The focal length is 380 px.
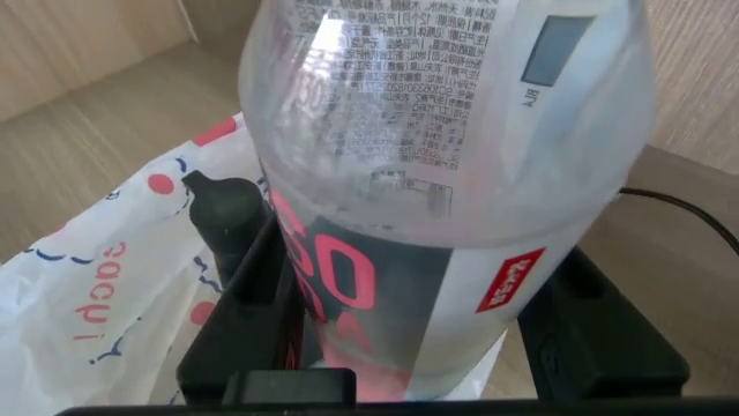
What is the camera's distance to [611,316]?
0.251 ft

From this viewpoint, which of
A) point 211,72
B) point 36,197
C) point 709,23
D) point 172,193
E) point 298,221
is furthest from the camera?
point 211,72

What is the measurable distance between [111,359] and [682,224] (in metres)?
0.445

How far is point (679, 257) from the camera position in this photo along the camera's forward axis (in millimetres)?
302

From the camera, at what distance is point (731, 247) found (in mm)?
307

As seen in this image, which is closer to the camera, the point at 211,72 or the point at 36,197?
the point at 36,197

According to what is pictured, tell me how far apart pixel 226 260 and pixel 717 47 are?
1.221 feet

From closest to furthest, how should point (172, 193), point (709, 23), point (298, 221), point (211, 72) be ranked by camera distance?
point (298, 221), point (172, 193), point (709, 23), point (211, 72)

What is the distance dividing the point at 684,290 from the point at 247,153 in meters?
0.326

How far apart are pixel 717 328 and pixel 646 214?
11.1cm

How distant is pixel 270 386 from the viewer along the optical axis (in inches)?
2.49

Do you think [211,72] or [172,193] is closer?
[172,193]

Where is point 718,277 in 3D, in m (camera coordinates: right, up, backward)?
(0.270, -0.055, -0.287)

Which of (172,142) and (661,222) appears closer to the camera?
(661,222)

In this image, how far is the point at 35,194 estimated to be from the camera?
1.230 ft

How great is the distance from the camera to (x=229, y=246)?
0.175m

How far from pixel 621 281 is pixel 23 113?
69.4cm

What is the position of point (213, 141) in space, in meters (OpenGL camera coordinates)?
(-0.088, 0.037, -0.212)

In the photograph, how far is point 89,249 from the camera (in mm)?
158

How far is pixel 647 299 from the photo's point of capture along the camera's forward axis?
0.275 m

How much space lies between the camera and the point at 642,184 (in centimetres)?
36.2

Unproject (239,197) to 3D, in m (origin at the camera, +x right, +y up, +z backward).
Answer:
(-0.059, 0.004, -0.171)

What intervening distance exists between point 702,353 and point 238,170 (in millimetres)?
319
